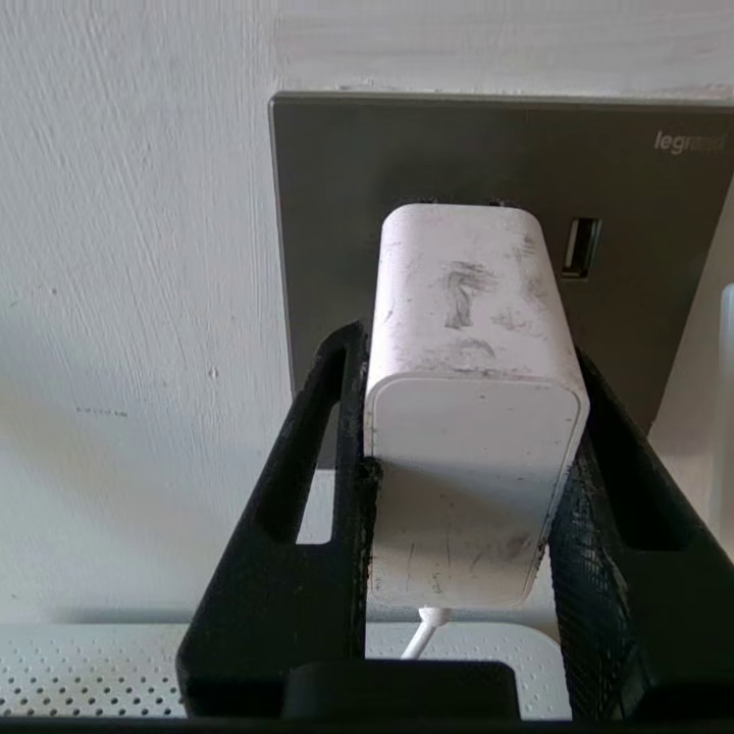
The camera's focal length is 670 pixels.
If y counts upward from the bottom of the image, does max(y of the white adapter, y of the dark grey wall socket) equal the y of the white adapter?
No.
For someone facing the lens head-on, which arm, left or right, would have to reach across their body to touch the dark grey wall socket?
Right.
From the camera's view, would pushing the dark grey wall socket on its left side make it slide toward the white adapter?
No.
